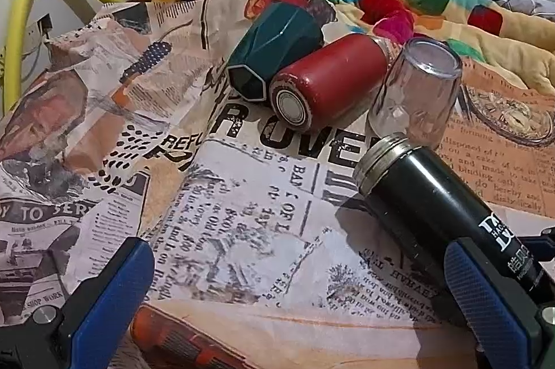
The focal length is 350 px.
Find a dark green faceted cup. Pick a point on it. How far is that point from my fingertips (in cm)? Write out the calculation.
Where the fingertips would meet: at (299, 233), depth: about 13.1 cm
Dark green faceted cup: at (273, 49), depth: about 30.1 cm
Forward = object depth - fingertip depth = 30.1 - 13.1 = 17.0 cm
Right of the fingertips: about -2.3 cm
Down from the fingertips: about -11.7 cm
Distance = sqrt(forward^2 + right^2 + down^2) = sqrt(17.0^2 + (-2.3)^2 + (-11.7)^2) = 20.8 cm
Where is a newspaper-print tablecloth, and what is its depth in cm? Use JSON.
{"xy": [242, 219], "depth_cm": 24.7}
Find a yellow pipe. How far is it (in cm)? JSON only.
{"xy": [15, 27], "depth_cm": 78.9}
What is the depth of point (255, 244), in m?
0.235
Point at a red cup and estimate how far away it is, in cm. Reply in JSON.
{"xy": [327, 86], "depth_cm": 28.1}
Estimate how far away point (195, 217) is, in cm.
24.4
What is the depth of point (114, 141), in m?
0.391
